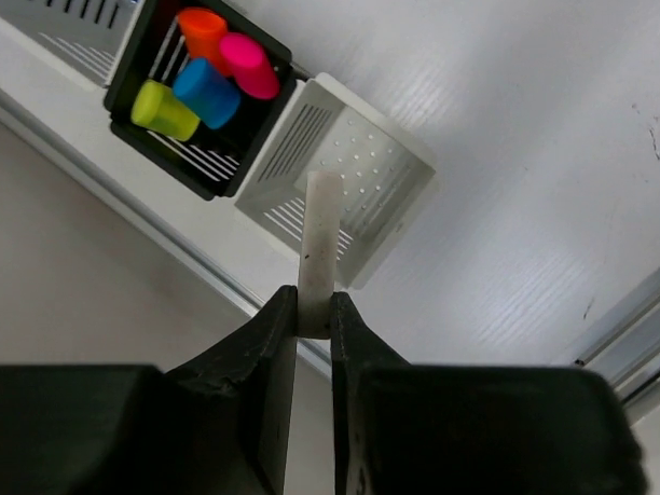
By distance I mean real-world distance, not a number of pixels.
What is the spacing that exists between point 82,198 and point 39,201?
0.121 feet

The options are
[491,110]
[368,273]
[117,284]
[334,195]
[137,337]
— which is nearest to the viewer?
[334,195]

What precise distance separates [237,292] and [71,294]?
124 mm

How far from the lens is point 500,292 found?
0.309m

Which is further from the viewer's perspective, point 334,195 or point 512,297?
point 512,297

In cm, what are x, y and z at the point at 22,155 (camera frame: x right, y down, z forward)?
(-28.3, -8.4, 38.6)

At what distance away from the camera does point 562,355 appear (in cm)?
31.1

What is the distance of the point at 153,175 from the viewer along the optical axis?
0.343 meters

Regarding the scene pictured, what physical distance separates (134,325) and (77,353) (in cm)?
4.9

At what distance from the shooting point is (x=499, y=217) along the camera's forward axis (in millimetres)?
296

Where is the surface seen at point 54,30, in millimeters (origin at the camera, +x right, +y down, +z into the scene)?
(-168, -132, 257)

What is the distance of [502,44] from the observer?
0.885 feet

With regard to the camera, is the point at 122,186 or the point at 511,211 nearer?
the point at 511,211

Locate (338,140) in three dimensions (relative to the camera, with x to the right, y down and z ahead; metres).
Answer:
(0.006, -0.076, 0.303)

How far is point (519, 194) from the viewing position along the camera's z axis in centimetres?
29.0

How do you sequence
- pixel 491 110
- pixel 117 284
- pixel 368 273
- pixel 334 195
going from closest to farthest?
1. pixel 334 195
2. pixel 368 273
3. pixel 491 110
4. pixel 117 284

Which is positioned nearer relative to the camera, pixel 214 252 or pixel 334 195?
pixel 334 195

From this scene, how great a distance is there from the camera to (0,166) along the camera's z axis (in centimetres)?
36.3

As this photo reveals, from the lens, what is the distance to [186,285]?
1.227 ft

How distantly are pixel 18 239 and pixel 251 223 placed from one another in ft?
0.696

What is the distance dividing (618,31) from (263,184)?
0.767 ft

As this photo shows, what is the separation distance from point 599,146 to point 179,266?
339mm

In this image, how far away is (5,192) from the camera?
0.343 meters
